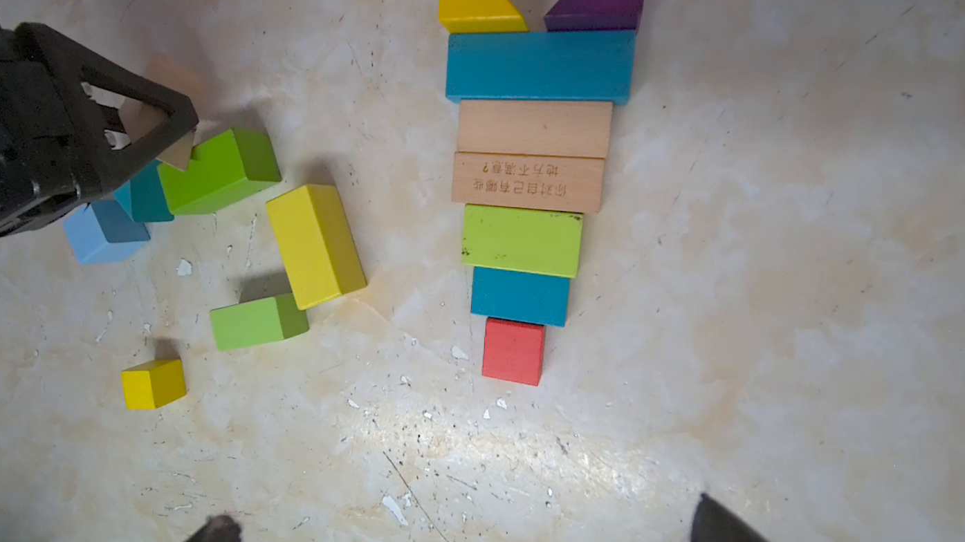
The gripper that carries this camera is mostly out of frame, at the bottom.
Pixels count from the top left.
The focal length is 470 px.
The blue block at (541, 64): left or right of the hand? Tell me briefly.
Right, as far as I can tell.
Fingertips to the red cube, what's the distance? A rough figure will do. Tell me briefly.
15 centimeters, roughly.
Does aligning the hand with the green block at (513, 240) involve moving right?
Yes.
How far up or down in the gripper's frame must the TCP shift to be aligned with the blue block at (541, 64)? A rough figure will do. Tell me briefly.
Move the gripper 7 centimeters up.
